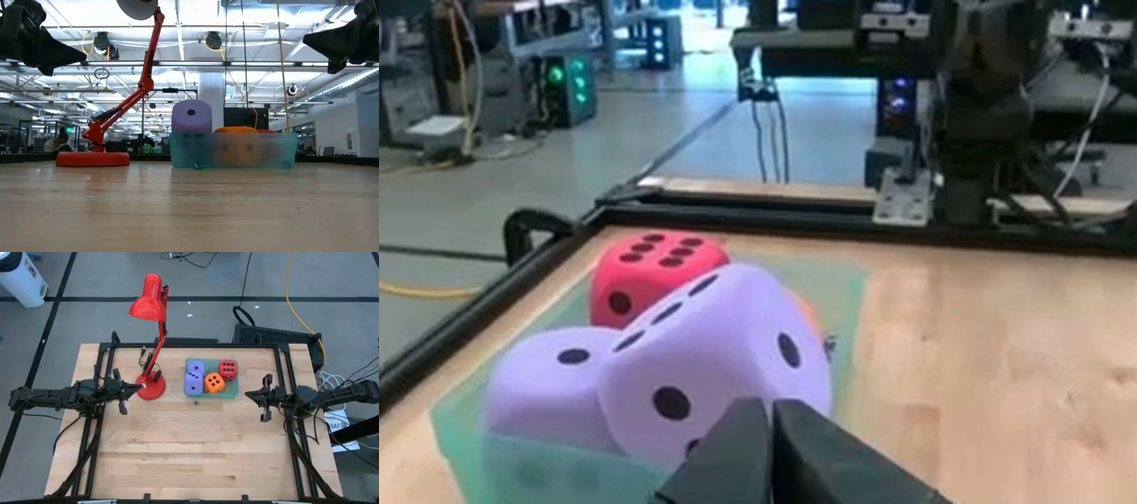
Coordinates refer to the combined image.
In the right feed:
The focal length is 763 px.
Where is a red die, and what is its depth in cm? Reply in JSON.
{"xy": [655, 270], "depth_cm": 49.1}
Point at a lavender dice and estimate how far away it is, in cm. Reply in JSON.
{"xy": [689, 364], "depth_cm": 31.6}
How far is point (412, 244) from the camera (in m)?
3.04
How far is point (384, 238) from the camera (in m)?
3.11
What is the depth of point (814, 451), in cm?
8.7
